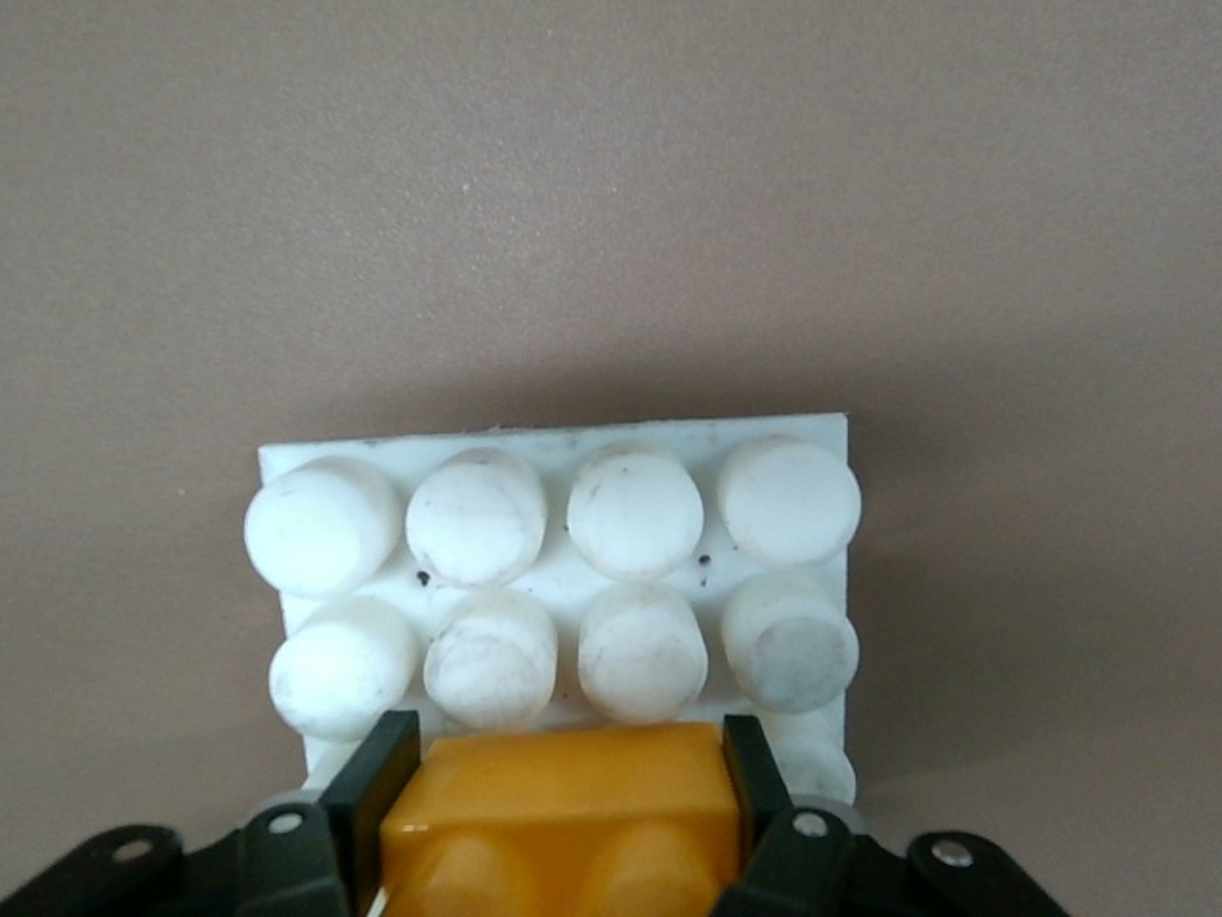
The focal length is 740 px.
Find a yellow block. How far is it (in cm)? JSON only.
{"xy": [560, 828], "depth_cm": 11.8}
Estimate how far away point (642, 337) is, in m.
0.163
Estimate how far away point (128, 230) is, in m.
0.155
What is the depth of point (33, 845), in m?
0.185
